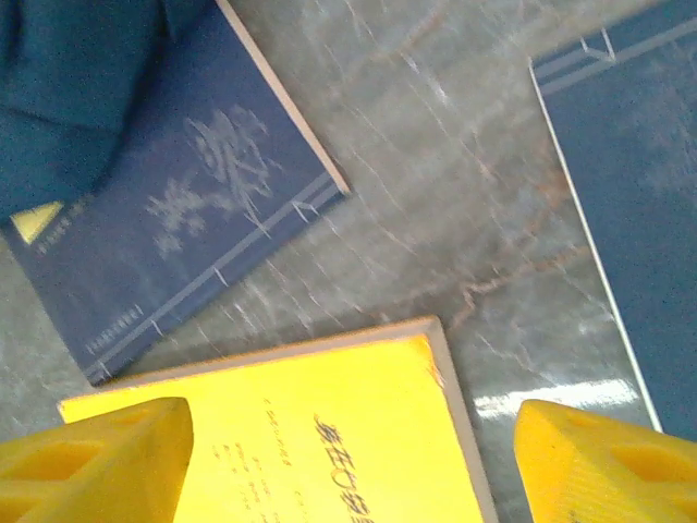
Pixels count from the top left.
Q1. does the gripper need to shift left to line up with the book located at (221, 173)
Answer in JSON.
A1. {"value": true}

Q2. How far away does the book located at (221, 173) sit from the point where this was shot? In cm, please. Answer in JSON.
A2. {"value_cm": 17.8}

